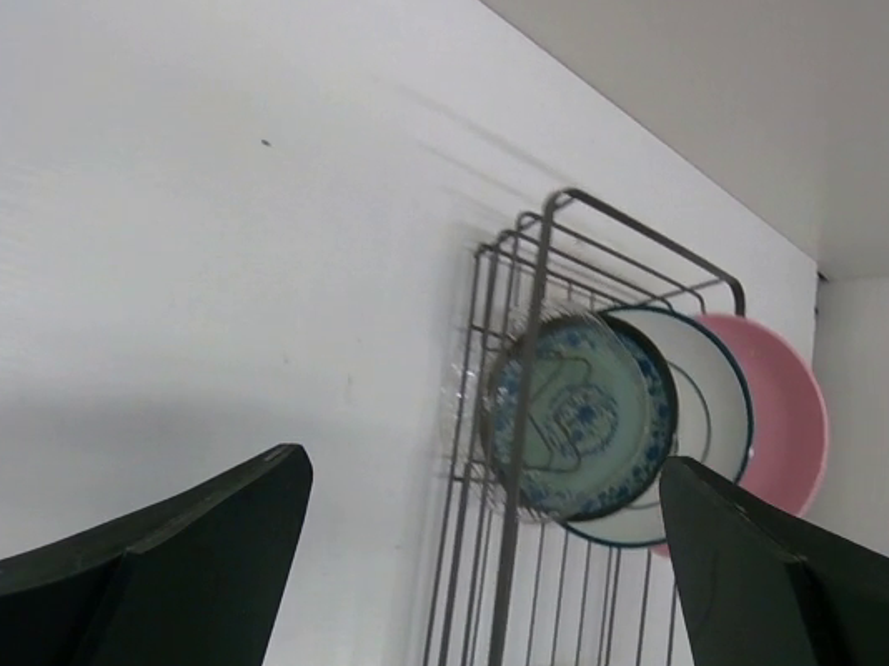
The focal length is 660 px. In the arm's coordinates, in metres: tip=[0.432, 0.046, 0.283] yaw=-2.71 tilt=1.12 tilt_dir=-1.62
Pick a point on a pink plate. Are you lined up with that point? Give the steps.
Pink plate: pixel (786, 467)
Where the gripper would land if lowered straight down: (148, 436)
Gap right in the picture ≈ 0.387 m
Gap up in the picture ≈ -0.026 m
Picture right, in the arm's axes = (cos(yaw), sin(yaw)) = (cos(-2.71), sin(-2.71)) = (-0.908, -0.418)
Picture up, in the arm's axes = (-sin(yaw), cos(yaw)) = (0.418, -0.908)
Move = gap right × picture right + gap up × picture up = 0.387 × (-0.908, -0.418) + (-0.026) × (0.418, -0.908) = (-0.362, -0.138) m
New position = tip + move = (0.432, 0.046) + (-0.362, -0.138) = (0.070, -0.092) m
Length of the move = √((-0.362)² + (-0.138)²) = 0.387 m
Lined up (within 0.02 m)? 0.387 ≥ 0.02, so no
